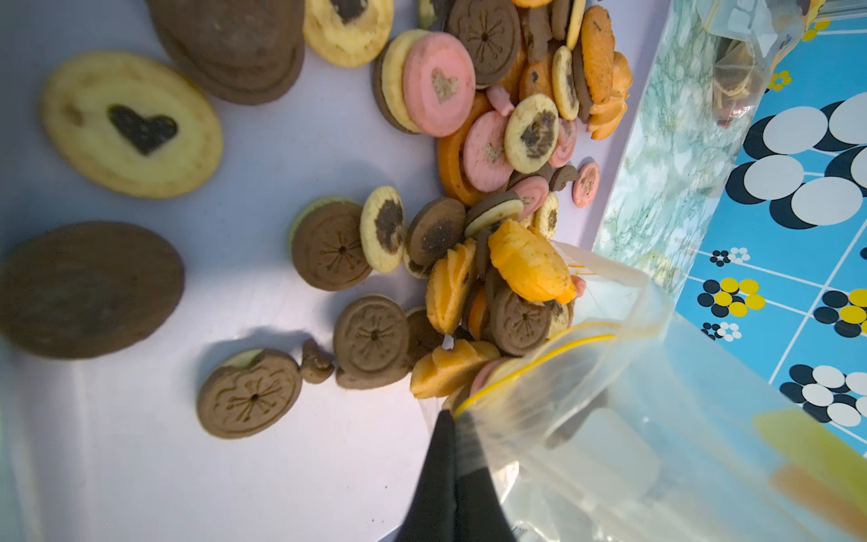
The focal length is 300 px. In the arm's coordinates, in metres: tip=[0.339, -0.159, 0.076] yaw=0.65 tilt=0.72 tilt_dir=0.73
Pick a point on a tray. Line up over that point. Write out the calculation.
Tray: at (118, 469)
Where the gripper would land: (375, 348)
Offset right in the picture ≈ -0.081 m
Offset up in the picture ≈ -0.011 m
Picture right, in the arm's axes = (cos(yaw), sin(yaw)) = (cos(0.65), sin(0.65)) = (0.796, 0.605)
Picture up, in the arm's axes = (-sin(yaw), cos(yaw)) = (-0.605, 0.796)
Move = offset right × picture right + offset up × picture up = -0.081 × (0.796, 0.605) + (-0.011) × (-0.605, 0.796) = (-0.058, -0.058) m
Goal = tip + move = (0.339, -0.159) + (-0.058, -0.058) = (0.281, -0.217) m
Length of the move = √((-0.058)² + (-0.058)²) = 0.082 m
Already lined up (within 0.02 m)? 0.082 ≥ 0.02, so no
